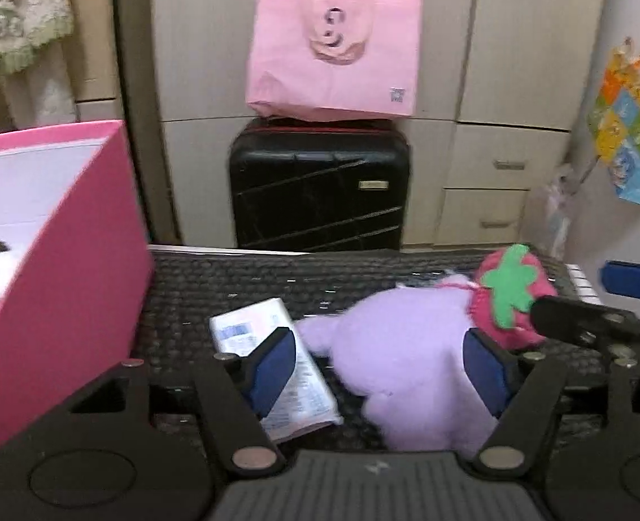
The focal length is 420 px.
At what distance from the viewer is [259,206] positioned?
804mm

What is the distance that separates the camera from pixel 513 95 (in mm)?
887

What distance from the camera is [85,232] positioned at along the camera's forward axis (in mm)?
177

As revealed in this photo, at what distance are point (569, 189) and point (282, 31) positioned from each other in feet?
2.68

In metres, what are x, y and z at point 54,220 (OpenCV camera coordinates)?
(-0.109, -0.014, 0.147)

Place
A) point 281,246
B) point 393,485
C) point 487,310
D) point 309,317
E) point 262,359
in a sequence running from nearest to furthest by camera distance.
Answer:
point 393,485, point 262,359, point 487,310, point 309,317, point 281,246

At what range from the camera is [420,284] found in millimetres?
270

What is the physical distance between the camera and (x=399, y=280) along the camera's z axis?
275 mm

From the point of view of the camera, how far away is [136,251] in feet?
0.84

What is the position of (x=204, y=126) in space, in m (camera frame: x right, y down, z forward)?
(-0.277, -0.306, 0.930)

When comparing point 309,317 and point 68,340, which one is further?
point 309,317

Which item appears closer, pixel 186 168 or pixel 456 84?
pixel 456 84

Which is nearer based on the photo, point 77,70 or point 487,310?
point 487,310

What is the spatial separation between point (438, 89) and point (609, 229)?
52.4cm

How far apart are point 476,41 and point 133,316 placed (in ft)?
2.94

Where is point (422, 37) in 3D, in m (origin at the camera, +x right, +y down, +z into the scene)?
(0.211, -0.483, 0.806)

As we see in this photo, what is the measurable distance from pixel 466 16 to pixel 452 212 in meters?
0.53

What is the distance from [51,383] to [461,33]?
95.0 cm

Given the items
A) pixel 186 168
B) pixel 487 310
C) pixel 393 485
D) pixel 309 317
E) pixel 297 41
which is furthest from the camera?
pixel 186 168

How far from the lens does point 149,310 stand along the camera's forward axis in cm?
26.2

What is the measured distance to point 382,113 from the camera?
2.449ft

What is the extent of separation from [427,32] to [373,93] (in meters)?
0.23

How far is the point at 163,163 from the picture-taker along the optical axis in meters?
1.03
